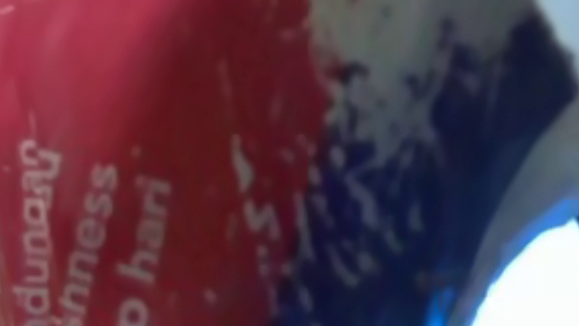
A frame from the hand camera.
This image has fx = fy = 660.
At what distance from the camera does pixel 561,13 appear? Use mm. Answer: Pixel 561,13 sits about 209 mm away.
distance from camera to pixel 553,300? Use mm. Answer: About 173 mm.
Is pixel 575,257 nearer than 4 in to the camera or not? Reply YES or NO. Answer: NO.
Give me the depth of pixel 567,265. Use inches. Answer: Estimated at 6.8 in.
